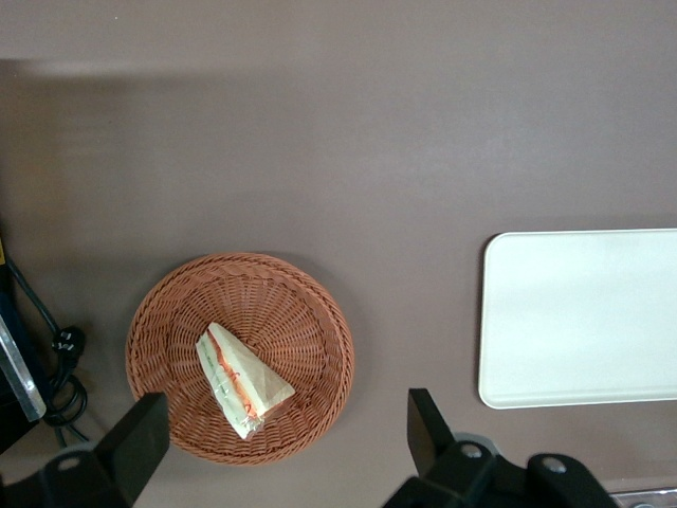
Input: What's the distance from my viewpoint to the spot at (x=418, y=134)? No need to be exact.
Output: 545 millimeters
Input: What's the distance from my viewpoint to the spot at (x=504, y=40)? No need to be exact.
Output: 531 millimeters
Input: What's the distance from my viewpoint to the spot at (x=31, y=118)? No need to be exact.
Output: 517 millimeters
Input: What's the distance from my viewpoint to the spot at (x=43, y=198)? No need to be exact.
Output: 534 millimeters
Input: What's the distance from my viewpoint to the spot at (x=132, y=468)? No need to be exact.
Output: 118 millimeters
